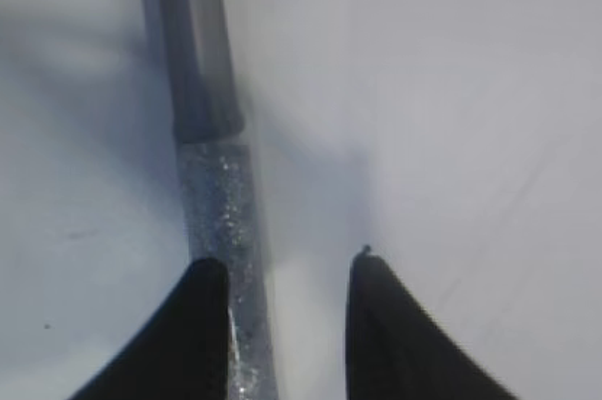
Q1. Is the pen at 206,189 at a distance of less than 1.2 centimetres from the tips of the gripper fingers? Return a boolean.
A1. False

